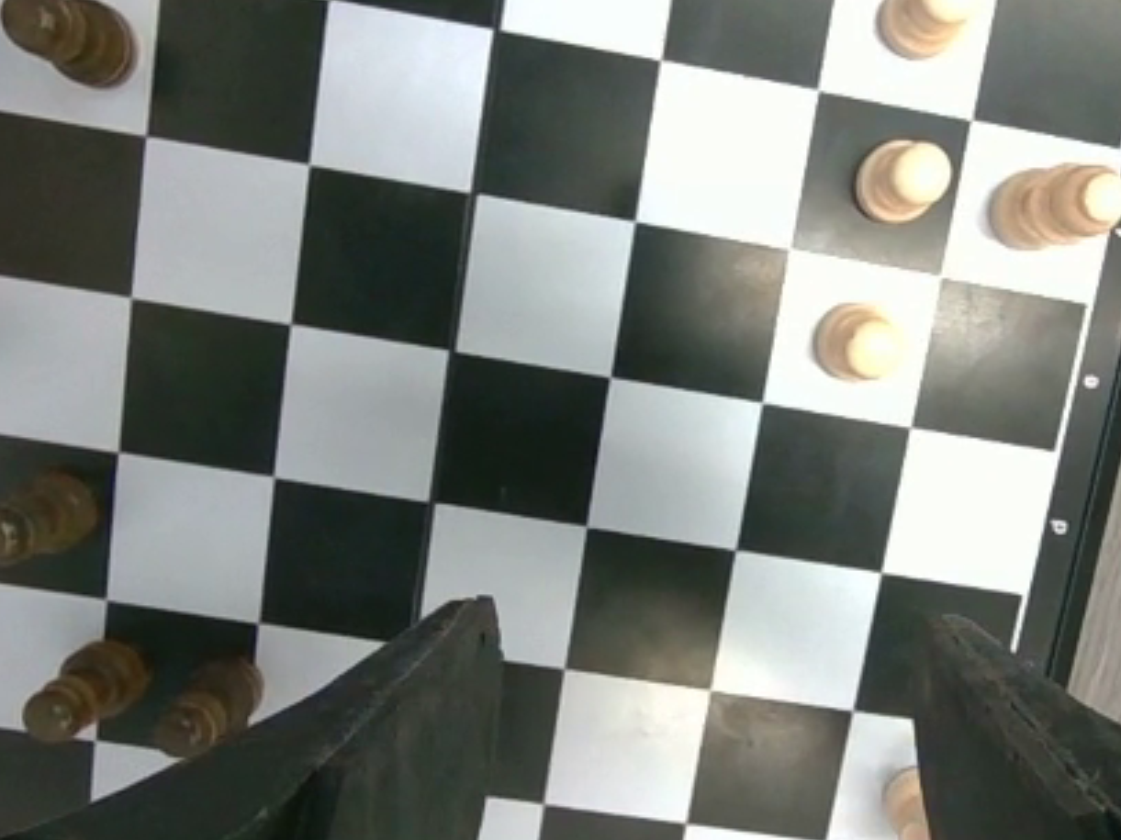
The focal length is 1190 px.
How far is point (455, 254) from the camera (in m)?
0.238
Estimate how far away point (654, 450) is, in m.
0.248
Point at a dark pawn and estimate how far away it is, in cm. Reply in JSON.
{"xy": [67, 28], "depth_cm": 20.7}
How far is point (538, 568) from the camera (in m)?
0.251
